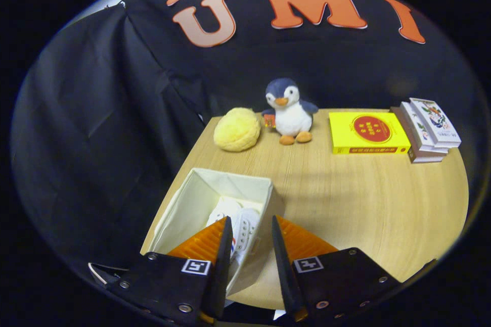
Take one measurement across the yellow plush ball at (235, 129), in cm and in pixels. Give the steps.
Real size ~ 14.2 cm
Edge pixels: (216, 126), (260, 133)
Size in the image = sqrt((260 - 216)**2 + (133 - 126)**2) = 45 px
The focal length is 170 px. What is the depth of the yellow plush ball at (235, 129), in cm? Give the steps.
Distance = focal length * real size / size in the image = 170 * 14.2 / 45 = 53.6 cm
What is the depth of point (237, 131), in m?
0.497
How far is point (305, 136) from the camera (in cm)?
47.9
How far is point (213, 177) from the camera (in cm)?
33.8
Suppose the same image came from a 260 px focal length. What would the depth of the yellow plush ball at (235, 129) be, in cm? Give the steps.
Distance = focal length * real size / size in the image = 260 * 14.2 / 45 = 82.0 cm
